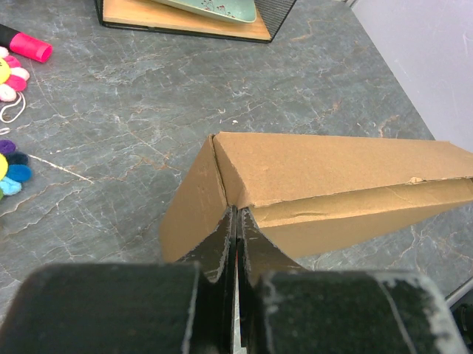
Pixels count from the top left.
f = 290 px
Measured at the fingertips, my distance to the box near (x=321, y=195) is 4.4 cm.
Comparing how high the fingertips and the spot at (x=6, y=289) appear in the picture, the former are higher.
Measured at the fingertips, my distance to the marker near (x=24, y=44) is 34.5 cm.
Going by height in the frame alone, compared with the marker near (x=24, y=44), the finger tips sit lower.
